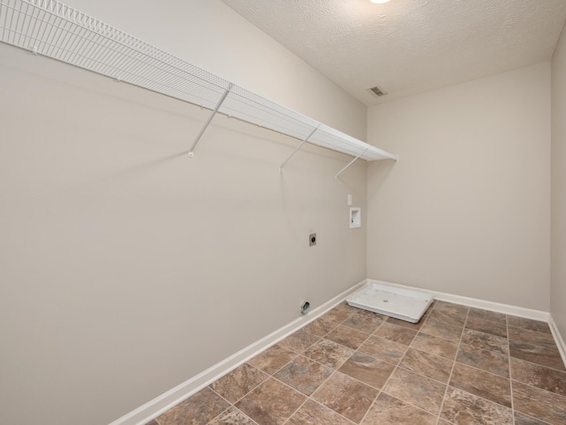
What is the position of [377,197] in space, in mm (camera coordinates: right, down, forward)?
(1309, -213, 3413)

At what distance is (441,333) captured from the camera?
2199mm

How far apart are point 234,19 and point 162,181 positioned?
1.29 m

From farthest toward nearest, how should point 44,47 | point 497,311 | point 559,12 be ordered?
point 497,311
point 559,12
point 44,47

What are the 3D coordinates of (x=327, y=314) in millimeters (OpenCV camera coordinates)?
(481, 1090, 2664)

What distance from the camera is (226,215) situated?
1794mm

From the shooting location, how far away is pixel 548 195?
2323 mm

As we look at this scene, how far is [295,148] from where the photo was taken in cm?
231

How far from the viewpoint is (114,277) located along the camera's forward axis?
1301mm

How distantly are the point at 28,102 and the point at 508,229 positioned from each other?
3750 millimetres

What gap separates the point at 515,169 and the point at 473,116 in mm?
713

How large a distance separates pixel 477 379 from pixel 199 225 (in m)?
2.10

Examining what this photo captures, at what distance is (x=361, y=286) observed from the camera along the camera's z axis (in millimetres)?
3385

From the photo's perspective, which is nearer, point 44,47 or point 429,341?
point 44,47

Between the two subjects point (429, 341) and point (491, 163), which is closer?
point (429, 341)

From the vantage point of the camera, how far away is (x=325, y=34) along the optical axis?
2.03 meters

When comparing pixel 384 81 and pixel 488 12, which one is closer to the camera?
pixel 488 12

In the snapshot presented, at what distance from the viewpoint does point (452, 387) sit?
1555mm

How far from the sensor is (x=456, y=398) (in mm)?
1467

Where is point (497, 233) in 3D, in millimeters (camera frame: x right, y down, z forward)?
(2308, 230, 2585)

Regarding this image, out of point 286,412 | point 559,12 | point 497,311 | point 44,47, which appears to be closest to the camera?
point 44,47

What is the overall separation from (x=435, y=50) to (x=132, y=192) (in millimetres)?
2666

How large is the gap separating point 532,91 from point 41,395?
4.20 meters
